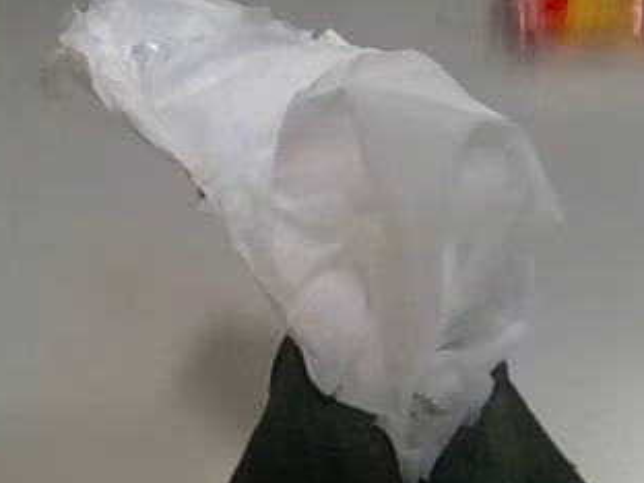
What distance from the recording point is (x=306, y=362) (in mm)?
78

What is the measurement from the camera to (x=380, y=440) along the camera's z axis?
2.69 inches

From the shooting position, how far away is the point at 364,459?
66 mm

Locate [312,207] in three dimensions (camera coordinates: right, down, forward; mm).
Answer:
(-1, -3, 86)

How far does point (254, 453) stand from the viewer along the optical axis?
7.0cm

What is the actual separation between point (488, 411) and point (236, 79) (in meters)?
0.06

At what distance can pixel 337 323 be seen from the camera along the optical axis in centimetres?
7.7

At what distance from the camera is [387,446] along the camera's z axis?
0.225 ft

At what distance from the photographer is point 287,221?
0.09 metres

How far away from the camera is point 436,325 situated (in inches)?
2.96

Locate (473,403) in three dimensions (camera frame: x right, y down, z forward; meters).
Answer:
(0.013, 0.014, 0.072)

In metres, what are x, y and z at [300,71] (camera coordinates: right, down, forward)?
(-0.003, -0.021, 0.107)

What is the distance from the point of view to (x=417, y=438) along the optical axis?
72 mm
